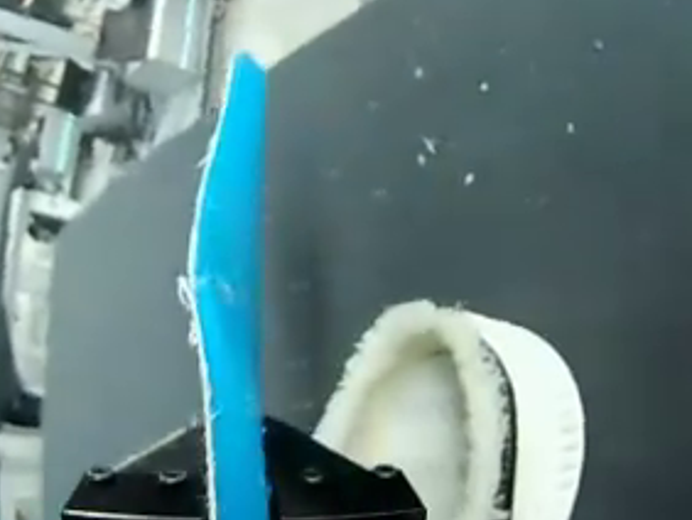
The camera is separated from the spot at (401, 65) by 0.240 m.
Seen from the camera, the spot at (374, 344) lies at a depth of 0.164 m.
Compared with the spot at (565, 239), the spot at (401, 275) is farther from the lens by 0.049 m.
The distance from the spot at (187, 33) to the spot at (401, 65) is 1.873 m.
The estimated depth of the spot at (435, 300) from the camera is 0.207 m.
